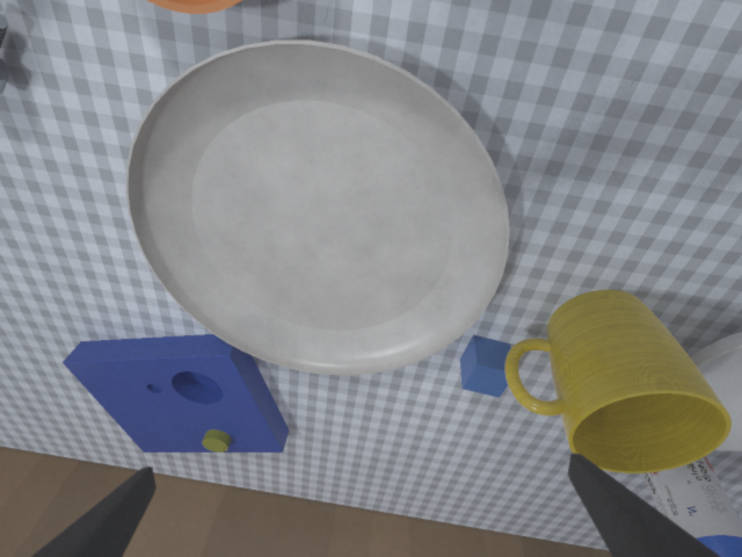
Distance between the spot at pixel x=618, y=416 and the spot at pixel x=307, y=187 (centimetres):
30
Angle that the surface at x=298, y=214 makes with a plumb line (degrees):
90
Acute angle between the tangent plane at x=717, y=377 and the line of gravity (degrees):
90
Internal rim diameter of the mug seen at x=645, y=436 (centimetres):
9
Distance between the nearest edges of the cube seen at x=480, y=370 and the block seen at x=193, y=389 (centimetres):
20
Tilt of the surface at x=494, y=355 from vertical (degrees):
0
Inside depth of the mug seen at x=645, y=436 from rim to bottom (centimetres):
10
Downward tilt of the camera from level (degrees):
52
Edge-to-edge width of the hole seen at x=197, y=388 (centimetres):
5
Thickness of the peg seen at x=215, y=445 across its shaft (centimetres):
3
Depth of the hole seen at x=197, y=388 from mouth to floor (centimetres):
2
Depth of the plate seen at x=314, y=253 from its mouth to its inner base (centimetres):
2
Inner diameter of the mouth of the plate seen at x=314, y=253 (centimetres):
27
